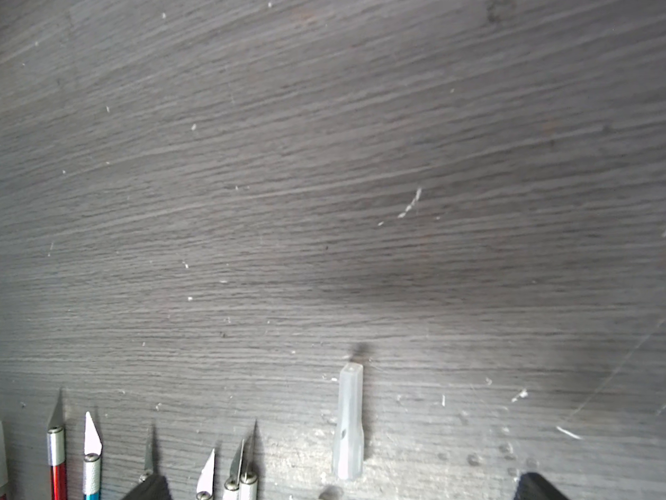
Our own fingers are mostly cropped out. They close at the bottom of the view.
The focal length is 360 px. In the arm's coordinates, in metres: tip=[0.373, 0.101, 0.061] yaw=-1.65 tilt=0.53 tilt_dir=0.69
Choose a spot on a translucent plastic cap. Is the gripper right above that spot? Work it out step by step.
Translucent plastic cap: pixel (348, 449)
Where the gripper would land: (400, 415)
Gap right in the picture ≈ -0.018 m
Gap up in the picture ≈ -0.011 m
Picture right, in the arm's axes = (cos(yaw), sin(yaw)) = (cos(-1.65), sin(-1.65)) = (-0.079, -0.997)
Picture up, in the arm's axes = (-sin(yaw), cos(yaw)) = (0.997, -0.079)
Move = gap right × picture right + gap up × picture up = -0.018 × (-0.079, -0.997) + (-0.011) × (0.997, -0.079) = (-0.010, 0.019) m
New position = tip + move = (0.373, 0.101) + (-0.010, 0.019) = (0.363, 0.120) m
Length of the move = √((-0.010)² + 0.019²) = 0.021 m
Lined up (within 0.02 m)? 0.021 ≥ 0.02, so no
